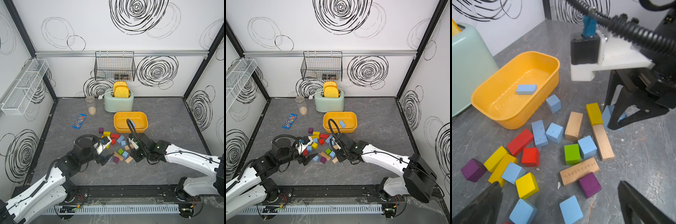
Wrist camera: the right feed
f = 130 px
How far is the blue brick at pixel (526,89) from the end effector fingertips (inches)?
Approx. 13.0 in.
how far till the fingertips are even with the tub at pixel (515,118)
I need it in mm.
Approx. 186 mm.
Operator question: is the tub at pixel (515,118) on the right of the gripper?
No.
